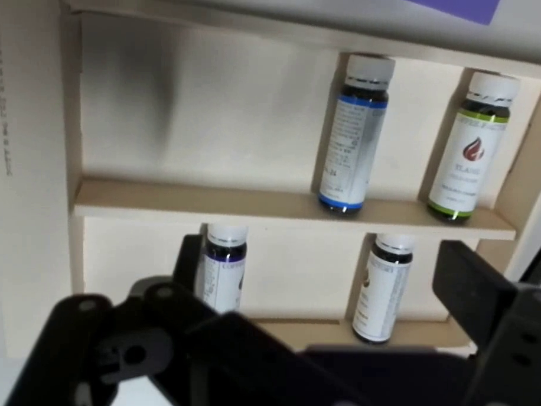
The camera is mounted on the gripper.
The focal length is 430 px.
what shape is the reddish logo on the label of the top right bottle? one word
Flame

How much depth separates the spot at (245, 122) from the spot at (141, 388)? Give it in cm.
It's 6cm farther away.

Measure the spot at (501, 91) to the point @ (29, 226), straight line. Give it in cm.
The distance is about 23cm.

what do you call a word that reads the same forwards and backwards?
It's called a palindrome.

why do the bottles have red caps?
They don't, the caps are white.

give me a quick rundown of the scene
Four small dark bottles with white caps and pale labels stand on two levels of a cream-coloured shelf unit. Black gripper parts fill much of the bottom of the view and partly cover the lower level. A bit of something purple shows at the top edge.

